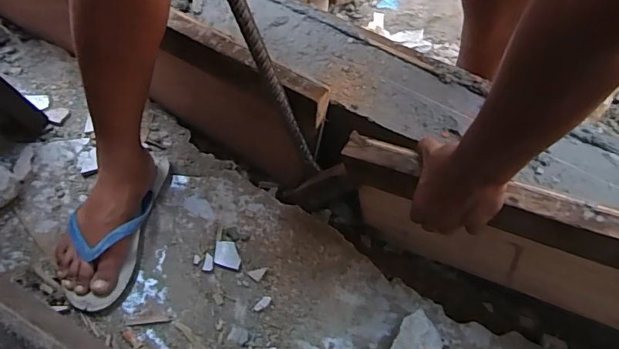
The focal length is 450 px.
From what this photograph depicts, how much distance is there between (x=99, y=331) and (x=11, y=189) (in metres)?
0.261

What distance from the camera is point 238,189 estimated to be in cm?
73.3

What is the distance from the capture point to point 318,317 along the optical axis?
2.085 feet

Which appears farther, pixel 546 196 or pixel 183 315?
pixel 183 315

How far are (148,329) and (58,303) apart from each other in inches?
5.11

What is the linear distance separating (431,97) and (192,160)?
1.315 ft

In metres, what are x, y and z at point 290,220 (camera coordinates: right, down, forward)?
(-0.030, 0.074, 0.711)

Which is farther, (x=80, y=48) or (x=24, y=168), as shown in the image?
(x=24, y=168)

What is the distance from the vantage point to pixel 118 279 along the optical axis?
0.621 meters

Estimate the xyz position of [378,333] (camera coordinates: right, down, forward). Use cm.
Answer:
(9.9, 22.8, 63.5)

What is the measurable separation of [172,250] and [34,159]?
289mm

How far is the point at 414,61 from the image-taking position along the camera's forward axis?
0.648m

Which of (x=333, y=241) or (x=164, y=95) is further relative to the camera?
(x=164, y=95)

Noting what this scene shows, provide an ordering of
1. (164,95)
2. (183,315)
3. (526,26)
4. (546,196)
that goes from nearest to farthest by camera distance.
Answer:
(526,26)
(546,196)
(183,315)
(164,95)

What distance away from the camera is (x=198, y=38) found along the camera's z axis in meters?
0.600

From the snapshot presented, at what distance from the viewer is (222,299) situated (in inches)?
24.82

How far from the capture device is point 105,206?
61.1 cm

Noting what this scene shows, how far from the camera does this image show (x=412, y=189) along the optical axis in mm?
512

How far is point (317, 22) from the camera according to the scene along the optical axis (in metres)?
0.675

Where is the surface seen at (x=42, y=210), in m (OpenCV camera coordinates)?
(-0.412, 0.056, 0.679)

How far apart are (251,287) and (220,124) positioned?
0.292 m

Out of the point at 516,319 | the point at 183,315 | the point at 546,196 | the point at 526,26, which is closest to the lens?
the point at 526,26

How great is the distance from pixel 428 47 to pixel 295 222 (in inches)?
18.73
